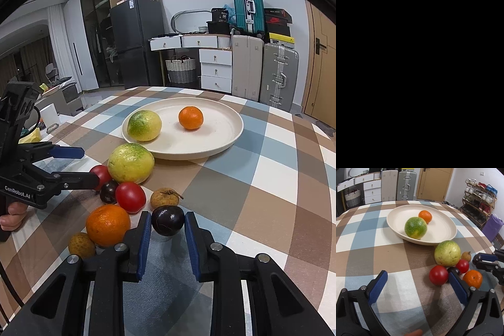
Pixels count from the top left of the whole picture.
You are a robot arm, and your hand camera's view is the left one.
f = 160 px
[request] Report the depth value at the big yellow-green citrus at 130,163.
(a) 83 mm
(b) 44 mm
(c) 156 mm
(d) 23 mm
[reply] (c)
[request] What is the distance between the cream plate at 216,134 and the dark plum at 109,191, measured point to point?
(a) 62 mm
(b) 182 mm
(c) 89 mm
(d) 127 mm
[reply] (b)
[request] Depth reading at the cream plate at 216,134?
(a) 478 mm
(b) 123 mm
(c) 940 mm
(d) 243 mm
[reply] (d)
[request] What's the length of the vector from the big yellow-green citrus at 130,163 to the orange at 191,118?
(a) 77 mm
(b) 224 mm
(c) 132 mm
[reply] (c)
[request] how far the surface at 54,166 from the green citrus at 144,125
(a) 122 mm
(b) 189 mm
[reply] (b)
